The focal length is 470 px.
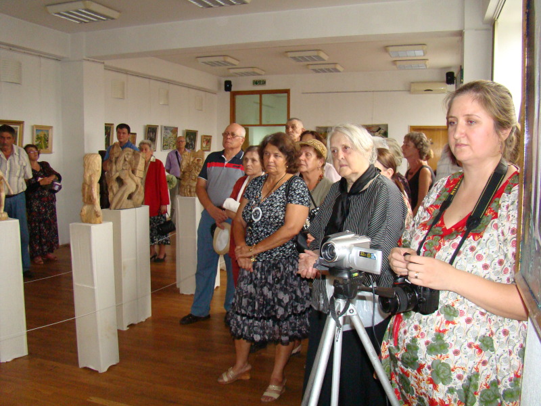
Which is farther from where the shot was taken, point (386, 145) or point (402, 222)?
point (386, 145)

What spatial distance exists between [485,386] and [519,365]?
0.34 feet

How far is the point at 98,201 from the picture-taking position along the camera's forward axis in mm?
3400

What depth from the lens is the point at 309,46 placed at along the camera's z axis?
8359mm

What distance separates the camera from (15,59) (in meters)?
6.86

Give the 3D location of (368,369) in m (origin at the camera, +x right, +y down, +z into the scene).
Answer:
(0.45, 0.76, 2.12)

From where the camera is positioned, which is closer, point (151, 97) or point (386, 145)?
point (386, 145)

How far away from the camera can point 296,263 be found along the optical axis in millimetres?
2865

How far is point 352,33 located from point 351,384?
4.62 meters

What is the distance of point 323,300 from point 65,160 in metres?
6.74

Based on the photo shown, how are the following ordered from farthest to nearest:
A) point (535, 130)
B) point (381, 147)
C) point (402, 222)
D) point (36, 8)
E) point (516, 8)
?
point (36, 8) → point (516, 8) → point (381, 147) → point (402, 222) → point (535, 130)

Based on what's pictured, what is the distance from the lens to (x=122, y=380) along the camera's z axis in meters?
3.08

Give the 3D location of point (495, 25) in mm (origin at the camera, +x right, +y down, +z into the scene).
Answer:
(2221, -1753, 4617)

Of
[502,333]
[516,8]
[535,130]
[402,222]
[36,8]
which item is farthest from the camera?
[36,8]

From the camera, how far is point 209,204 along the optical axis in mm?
4105

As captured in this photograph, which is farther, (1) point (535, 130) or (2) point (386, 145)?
(2) point (386, 145)

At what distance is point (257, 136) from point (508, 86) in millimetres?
8204

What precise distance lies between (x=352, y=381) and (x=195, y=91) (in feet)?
33.0

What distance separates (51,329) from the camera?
392cm

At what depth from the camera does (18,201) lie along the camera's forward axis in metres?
5.54

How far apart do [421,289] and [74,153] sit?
730 cm

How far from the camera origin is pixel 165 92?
33.3 ft

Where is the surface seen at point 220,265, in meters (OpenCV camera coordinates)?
(-0.66, 0.83, 6.17)
